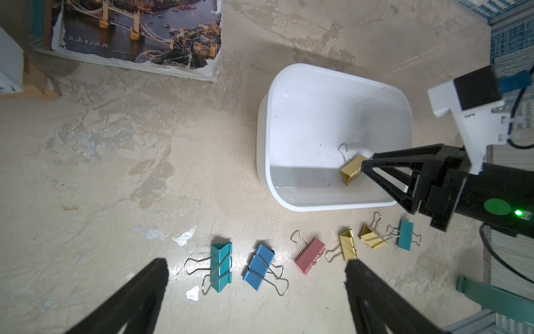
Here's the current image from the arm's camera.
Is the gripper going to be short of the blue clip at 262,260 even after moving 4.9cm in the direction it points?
Yes.
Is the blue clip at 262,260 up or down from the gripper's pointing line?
Down.
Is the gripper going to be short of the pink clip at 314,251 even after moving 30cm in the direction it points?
No.
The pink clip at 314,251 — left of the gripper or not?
No.
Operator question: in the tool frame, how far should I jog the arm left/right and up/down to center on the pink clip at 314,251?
Right 8.6cm; down 15.5cm.
